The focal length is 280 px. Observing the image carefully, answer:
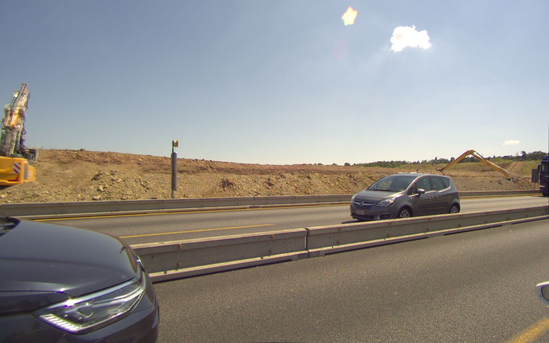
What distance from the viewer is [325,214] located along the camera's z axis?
10.4m

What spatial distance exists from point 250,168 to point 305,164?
1161 centimetres

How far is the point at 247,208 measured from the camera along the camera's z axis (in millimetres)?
11618

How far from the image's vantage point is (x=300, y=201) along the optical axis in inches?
545

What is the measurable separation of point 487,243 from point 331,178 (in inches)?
665

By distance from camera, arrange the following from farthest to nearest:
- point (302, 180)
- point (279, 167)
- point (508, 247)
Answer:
point (279, 167) > point (302, 180) > point (508, 247)

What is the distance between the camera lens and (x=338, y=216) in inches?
387

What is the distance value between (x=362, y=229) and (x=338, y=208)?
20.8ft

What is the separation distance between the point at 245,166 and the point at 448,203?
35791 millimetres

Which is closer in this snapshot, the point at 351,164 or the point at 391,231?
the point at 391,231

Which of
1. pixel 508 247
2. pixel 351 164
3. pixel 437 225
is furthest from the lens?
pixel 351 164

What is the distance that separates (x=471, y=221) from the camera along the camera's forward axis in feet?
27.1

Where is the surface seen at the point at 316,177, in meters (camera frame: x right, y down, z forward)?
(3.20, 0.32, 22.29)

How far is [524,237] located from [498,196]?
59.8 feet

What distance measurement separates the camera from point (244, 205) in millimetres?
12196

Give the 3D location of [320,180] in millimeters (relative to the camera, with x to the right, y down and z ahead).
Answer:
(3439, 532, 22053)

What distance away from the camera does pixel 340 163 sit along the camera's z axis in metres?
60.5

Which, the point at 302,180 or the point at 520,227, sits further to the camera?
the point at 302,180

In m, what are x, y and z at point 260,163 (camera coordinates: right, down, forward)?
(-2.68, -1.53, 45.47)

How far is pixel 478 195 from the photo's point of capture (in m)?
21.0

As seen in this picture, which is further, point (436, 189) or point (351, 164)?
point (351, 164)

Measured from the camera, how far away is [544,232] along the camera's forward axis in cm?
761

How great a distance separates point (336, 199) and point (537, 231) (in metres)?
8.33
